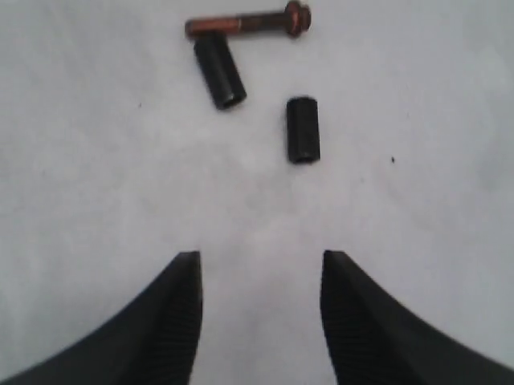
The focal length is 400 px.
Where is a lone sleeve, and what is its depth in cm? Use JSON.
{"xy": [304, 131], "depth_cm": 22.1}
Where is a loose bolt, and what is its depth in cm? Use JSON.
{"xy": [250, 21], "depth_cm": 22.3}
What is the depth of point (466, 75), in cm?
31.2
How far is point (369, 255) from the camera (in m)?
0.241
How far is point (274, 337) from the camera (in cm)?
20.6
